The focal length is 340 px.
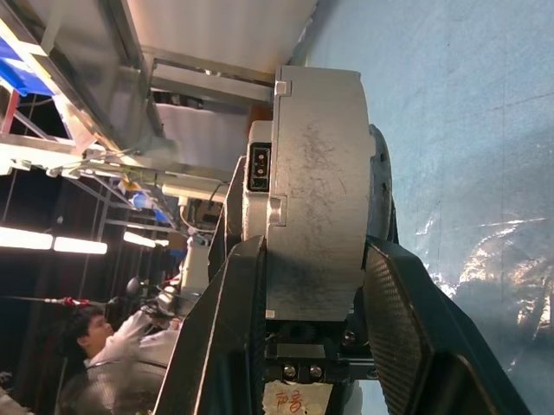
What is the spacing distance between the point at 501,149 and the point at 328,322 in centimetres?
16.4

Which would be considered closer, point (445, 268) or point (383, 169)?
point (383, 169)

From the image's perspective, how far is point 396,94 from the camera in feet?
1.11

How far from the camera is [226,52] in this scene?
949mm

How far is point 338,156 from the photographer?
0.09 m

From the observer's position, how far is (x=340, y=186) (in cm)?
8.7

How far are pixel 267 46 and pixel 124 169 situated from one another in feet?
1.77

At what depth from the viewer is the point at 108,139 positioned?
2.840 feet

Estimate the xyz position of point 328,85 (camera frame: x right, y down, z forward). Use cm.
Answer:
(1.6, -3.6, 9.9)

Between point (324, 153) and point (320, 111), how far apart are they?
13 millimetres

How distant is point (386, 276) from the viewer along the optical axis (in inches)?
2.98

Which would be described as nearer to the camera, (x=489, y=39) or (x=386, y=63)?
(x=489, y=39)

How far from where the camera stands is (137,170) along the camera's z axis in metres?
1.05

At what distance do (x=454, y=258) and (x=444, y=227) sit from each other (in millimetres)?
24

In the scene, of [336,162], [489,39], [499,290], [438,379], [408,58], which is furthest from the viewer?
[408,58]

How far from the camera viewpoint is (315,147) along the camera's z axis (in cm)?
9.0

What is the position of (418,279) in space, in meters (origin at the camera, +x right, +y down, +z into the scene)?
(0.030, 0.014, 0.071)

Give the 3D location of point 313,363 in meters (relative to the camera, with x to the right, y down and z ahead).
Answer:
(0.013, 0.050, 0.112)

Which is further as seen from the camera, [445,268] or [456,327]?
[445,268]

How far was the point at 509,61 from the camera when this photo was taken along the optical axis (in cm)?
20.7

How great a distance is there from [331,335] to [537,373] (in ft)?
0.37

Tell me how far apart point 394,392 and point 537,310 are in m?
0.13

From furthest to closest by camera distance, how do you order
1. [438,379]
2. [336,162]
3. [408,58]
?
[408,58] > [336,162] > [438,379]
